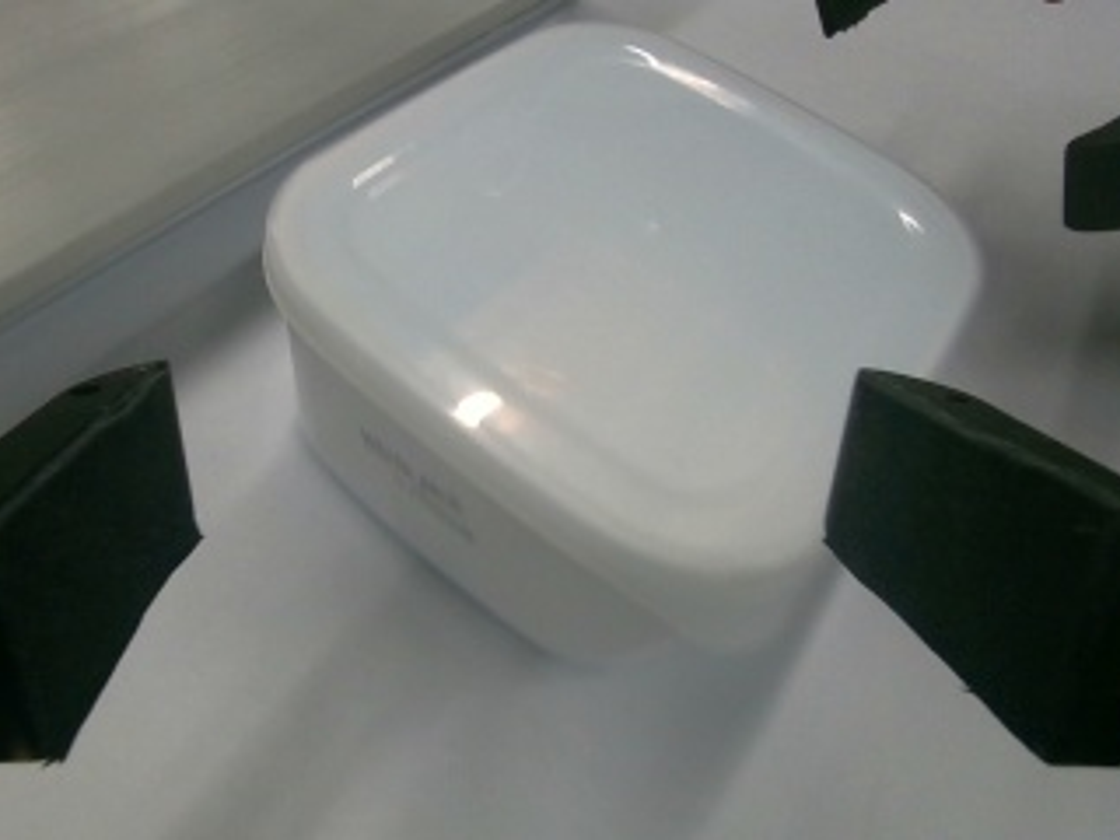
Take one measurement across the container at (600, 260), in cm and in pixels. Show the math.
Actual size ≈ 12.9 cm
Edges: (443, 571), (732, 75)
Apparent size = sqrt((732 - 443)^2 + (571 - 75)^2) = 574 px
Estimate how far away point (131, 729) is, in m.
0.14
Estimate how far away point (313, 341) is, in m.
0.13
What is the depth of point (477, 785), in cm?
14.7
